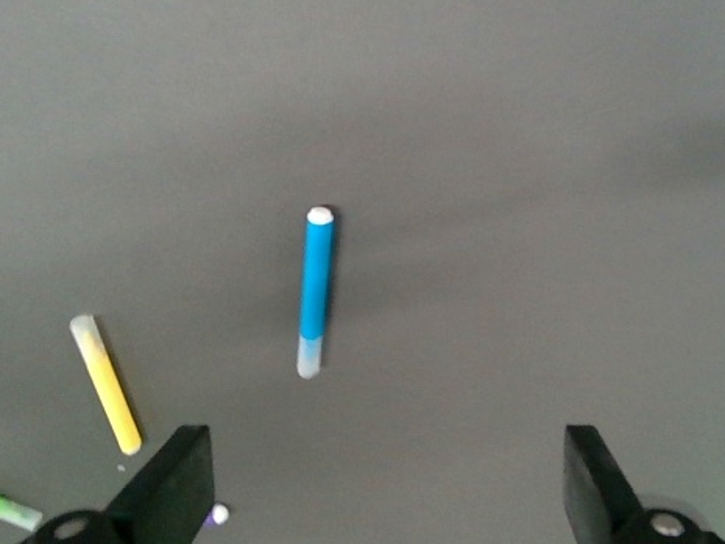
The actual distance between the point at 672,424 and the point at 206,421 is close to 346 mm.
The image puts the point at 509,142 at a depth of 325 mm.
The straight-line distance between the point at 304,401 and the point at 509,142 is 246 mm.
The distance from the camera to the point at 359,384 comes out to 440 mm.
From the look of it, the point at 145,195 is 383 mm from the camera.
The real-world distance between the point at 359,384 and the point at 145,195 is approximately 192 mm.
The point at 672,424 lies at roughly 414 mm from the camera.
